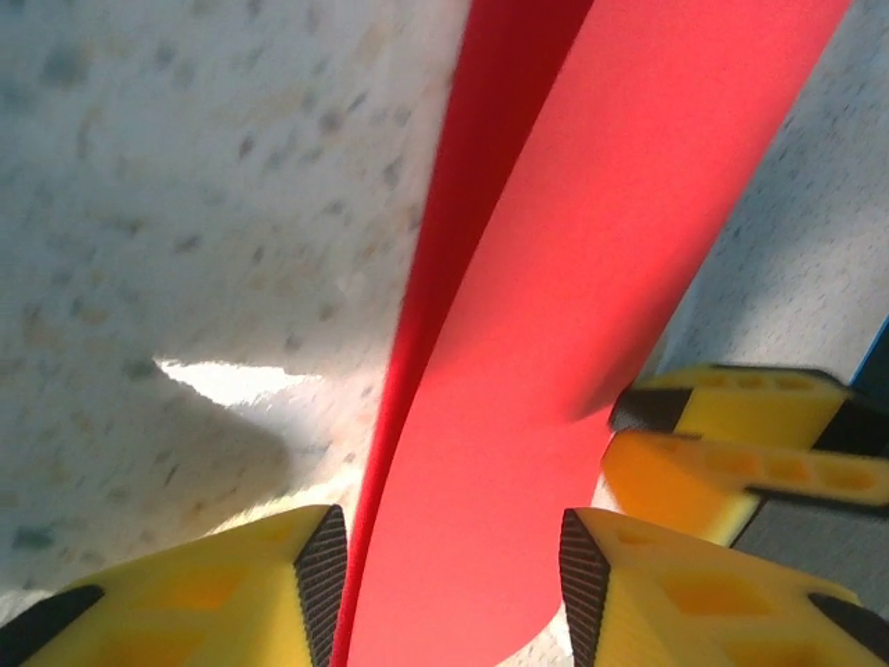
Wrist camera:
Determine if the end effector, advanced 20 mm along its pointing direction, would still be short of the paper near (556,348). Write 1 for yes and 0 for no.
1

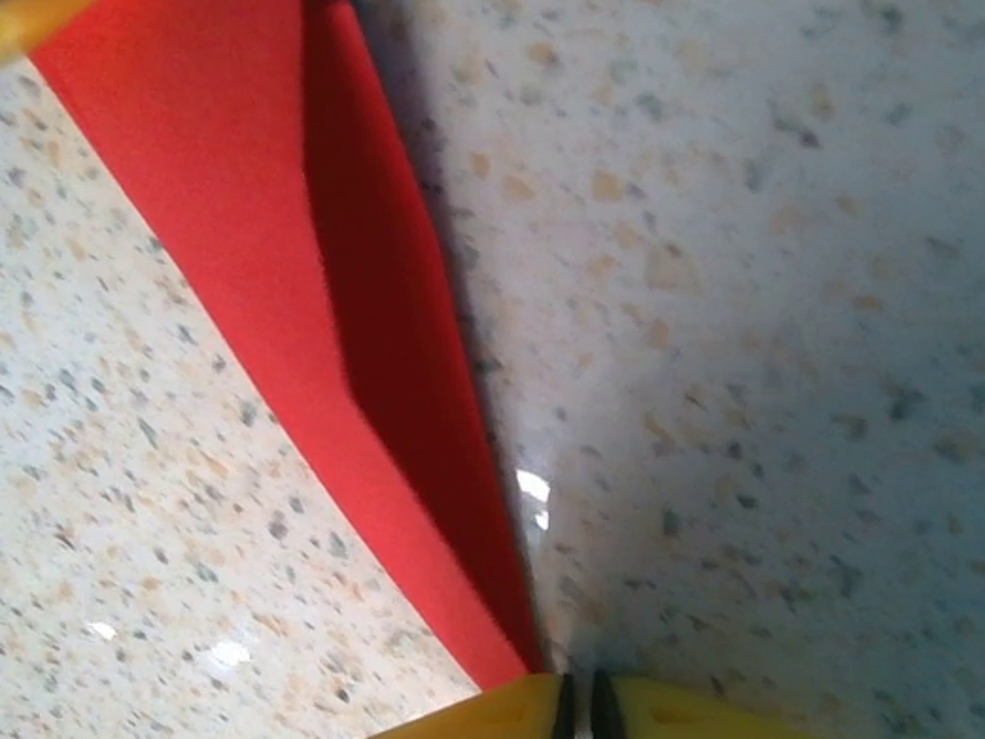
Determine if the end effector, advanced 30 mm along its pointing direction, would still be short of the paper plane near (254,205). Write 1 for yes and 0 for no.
0

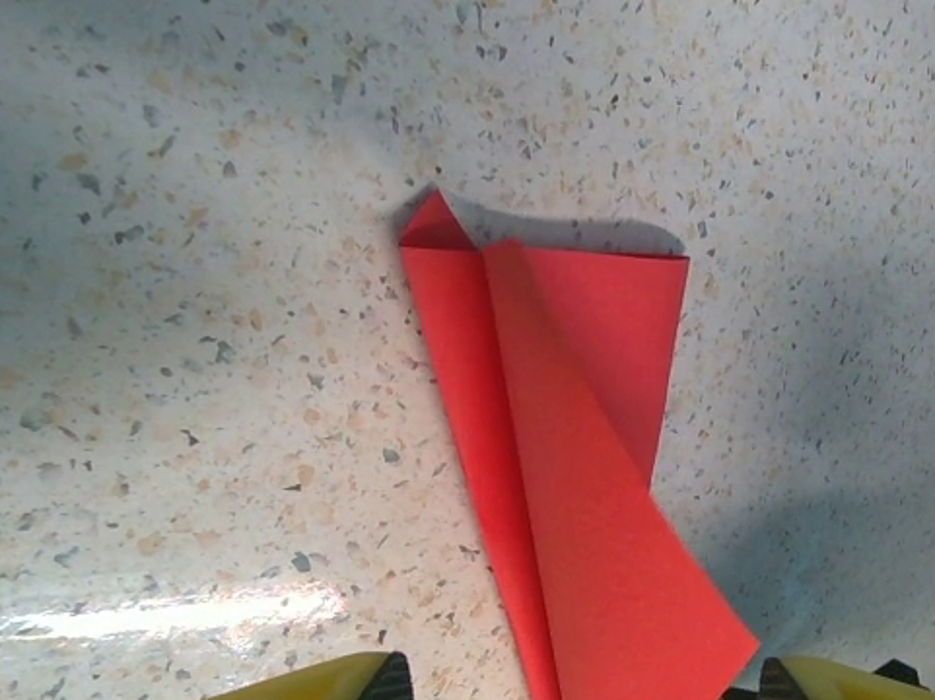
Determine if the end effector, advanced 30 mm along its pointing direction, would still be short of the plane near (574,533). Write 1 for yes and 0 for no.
1

